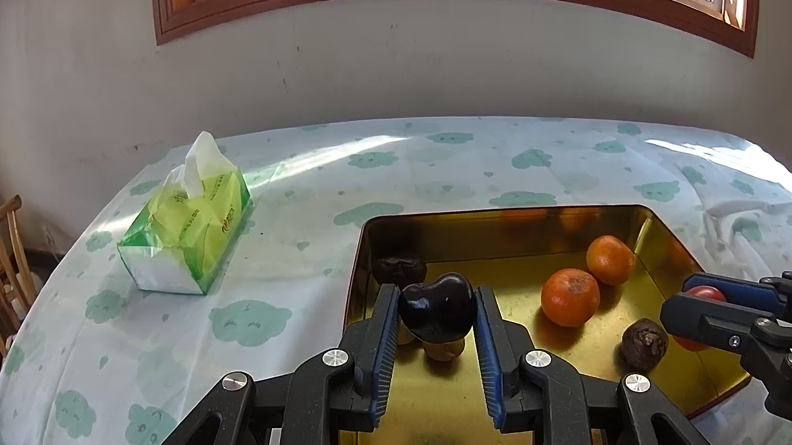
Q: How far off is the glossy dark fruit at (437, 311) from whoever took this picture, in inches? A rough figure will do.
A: 4 inches.
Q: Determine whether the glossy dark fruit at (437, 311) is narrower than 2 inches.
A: Yes.
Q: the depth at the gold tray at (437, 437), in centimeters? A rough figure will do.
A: 15 centimeters.
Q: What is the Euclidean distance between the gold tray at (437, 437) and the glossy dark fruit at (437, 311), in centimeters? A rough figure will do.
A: 10 centimeters.
